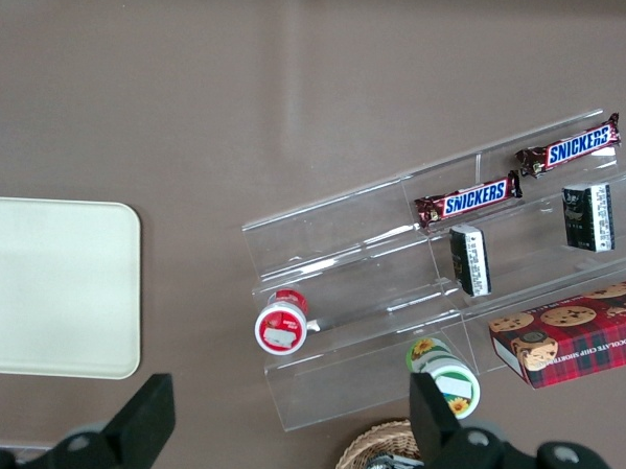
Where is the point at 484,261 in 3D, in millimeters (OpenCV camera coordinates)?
(182, 29, 438)

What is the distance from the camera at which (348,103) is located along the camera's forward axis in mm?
567

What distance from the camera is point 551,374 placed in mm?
357

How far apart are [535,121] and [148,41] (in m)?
0.535

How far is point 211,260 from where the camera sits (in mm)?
597

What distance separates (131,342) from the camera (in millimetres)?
612

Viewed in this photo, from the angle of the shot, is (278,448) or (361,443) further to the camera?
(278,448)

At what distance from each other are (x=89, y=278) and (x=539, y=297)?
0.616 m

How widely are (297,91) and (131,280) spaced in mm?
357

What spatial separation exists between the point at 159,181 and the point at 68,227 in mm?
149

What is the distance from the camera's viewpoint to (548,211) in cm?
56.2

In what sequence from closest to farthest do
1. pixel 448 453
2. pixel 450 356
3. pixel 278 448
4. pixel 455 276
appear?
pixel 448 453 → pixel 450 356 → pixel 455 276 → pixel 278 448

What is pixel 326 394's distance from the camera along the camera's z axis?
50.5cm

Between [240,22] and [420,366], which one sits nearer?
[420,366]

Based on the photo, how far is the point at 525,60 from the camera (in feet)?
1.822

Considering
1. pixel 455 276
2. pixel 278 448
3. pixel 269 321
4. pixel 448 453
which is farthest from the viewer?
pixel 278 448

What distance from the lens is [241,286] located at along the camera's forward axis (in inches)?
23.58

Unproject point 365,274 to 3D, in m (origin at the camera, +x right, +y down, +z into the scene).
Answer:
(0.074, 0.056, 0.584)

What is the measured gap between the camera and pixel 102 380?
2.047 feet

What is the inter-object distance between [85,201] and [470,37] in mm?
578

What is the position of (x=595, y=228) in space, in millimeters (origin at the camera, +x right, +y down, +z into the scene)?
(287, -6, 419)

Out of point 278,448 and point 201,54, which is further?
point 278,448

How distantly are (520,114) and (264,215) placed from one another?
37.6 centimetres
